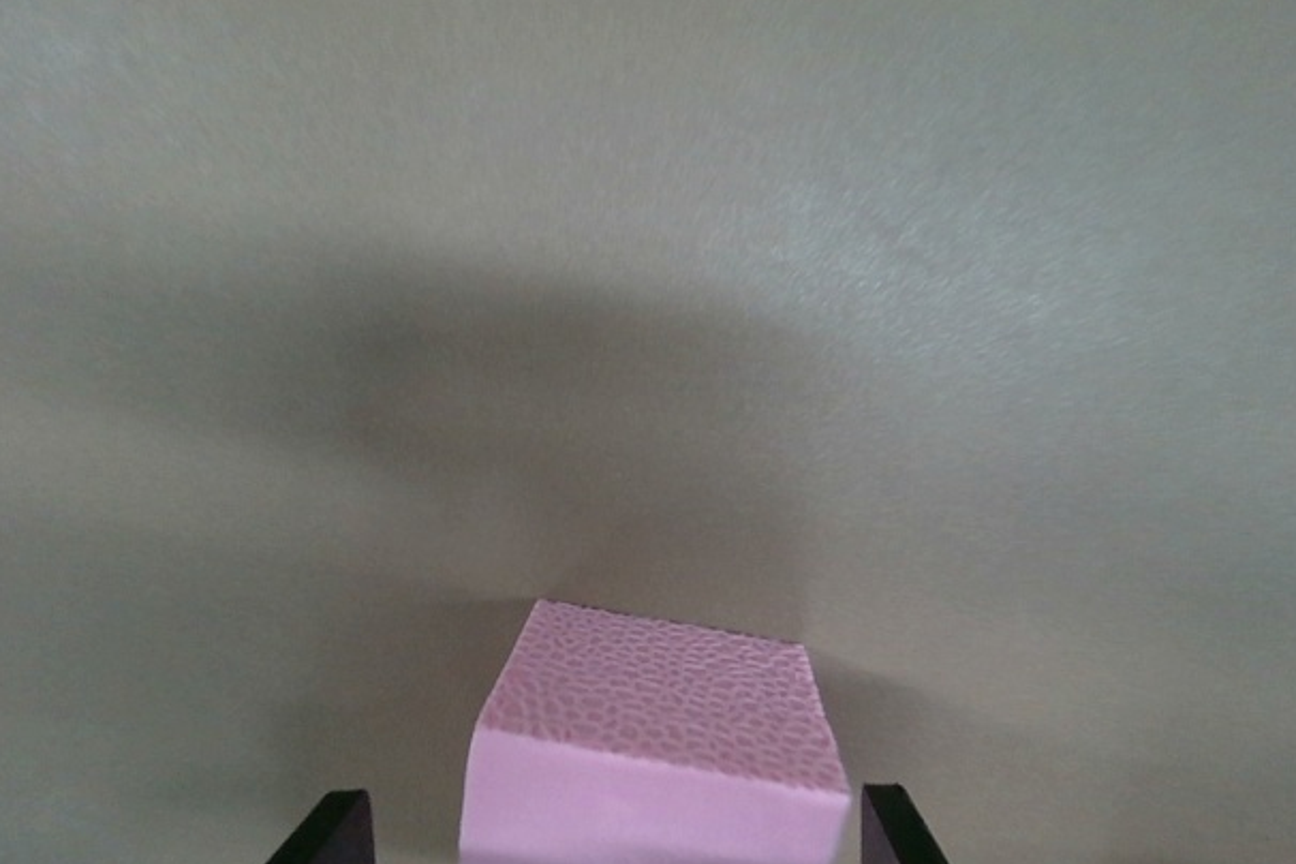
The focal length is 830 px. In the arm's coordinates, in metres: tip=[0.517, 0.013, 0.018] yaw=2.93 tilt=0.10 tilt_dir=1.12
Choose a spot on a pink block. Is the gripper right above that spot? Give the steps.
Pink block: at (644, 839)
Where the gripper would land: (618, 802)
Error right in the image ≈ 0.007 m
Error up in the image ≈ 0.017 m, ignoring height (the point only appears below the landing spot because of the viewpoint)
Image right, in the arm's axes = (cos(yaw), sin(yaw)) = (cos(2.93), sin(2.93)) = (-0.978, 0.210)
Image up, in the arm's axes = (-sin(yaw), cos(yaw)) = (-0.210, -0.978)
Move = error right × image right + error up × image up = 0.007 × (-0.978, 0.210) + 0.017 × (-0.210, -0.978) = (-0.010, -0.015) m
New position = tip + move = (0.517, 0.013) + (-0.010, -0.015) = (0.507, -0.002) m
Length of the move = √((-0.010)² + (-0.015)²) = 0.018 m
Lined up (within 0.02 m)? 0.018 < 0.02, so yes
